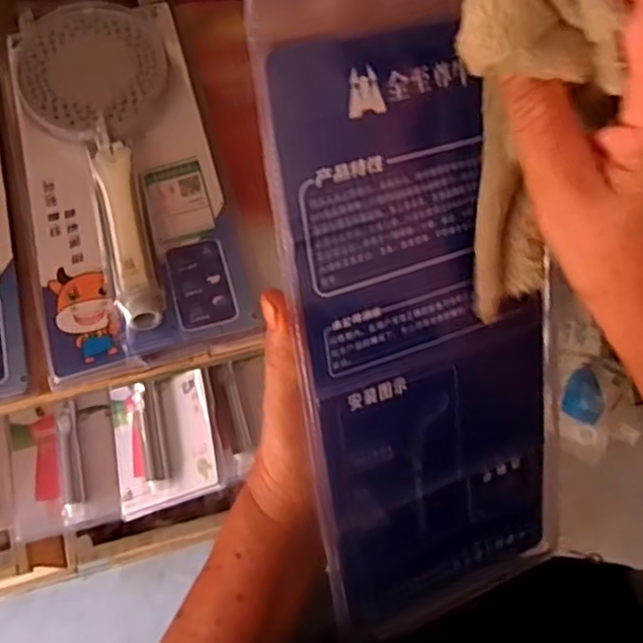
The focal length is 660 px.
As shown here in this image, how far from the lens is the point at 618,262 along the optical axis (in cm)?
23.8

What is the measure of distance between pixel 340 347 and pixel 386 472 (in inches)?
2.92

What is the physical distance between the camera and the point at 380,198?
0.897ft

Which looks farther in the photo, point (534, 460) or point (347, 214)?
point (534, 460)

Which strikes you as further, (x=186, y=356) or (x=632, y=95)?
(x=186, y=356)

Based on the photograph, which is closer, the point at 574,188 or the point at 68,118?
the point at 574,188

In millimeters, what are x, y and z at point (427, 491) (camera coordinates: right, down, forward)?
(53, 85, 340)

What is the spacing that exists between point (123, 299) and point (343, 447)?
159 mm

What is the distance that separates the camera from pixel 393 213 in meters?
0.279

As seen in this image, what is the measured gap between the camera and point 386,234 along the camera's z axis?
0.280m

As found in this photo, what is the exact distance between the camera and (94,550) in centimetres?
105.0

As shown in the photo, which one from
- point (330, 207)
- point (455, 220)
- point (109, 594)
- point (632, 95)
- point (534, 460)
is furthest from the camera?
point (109, 594)

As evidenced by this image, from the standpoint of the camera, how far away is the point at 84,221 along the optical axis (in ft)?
1.430

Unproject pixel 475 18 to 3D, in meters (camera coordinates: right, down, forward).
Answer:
(0.048, -0.095, 0.207)

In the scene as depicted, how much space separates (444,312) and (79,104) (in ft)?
0.976

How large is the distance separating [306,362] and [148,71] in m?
0.286

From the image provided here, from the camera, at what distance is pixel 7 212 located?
445 millimetres

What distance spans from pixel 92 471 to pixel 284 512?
616mm

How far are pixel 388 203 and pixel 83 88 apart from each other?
279mm

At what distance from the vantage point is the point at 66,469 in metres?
0.847

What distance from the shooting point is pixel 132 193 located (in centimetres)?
42.5

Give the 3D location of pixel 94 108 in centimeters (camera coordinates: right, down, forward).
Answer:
(-15.6, -14.6, 44.0)

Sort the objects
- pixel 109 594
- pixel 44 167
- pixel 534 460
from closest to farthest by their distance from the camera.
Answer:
pixel 534 460
pixel 44 167
pixel 109 594
